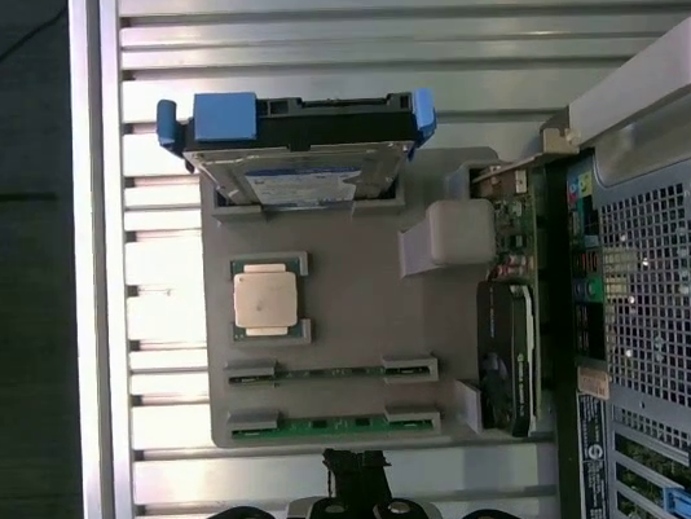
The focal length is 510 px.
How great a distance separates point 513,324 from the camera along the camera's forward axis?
296mm

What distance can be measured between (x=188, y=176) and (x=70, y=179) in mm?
1020

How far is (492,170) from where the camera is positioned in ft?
1.069

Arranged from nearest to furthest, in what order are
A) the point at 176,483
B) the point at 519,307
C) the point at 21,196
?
the point at 519,307 < the point at 176,483 < the point at 21,196

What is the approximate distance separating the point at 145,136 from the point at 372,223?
0.179 metres

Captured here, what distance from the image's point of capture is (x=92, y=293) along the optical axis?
1.197 feet

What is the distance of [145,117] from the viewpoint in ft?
1.232

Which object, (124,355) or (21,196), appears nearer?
(124,355)

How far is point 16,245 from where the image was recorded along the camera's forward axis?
1.206m

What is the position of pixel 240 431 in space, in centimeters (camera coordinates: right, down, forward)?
(-7.1, 11.6, 33.6)

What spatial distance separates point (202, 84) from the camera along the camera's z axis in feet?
1.248

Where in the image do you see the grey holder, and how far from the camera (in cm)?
[352, 287], 36.5 cm

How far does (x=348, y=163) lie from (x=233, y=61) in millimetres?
189

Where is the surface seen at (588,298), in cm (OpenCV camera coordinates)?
(16.2, 2.6, 34.2)

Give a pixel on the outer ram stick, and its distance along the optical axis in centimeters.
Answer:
[334,421], 35.0 centimeters

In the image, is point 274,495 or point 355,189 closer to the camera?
point 355,189

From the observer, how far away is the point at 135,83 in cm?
37.8

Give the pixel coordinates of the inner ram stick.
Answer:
[331,370]

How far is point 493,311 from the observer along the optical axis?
0.318m

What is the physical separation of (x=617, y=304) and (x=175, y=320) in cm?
29.4
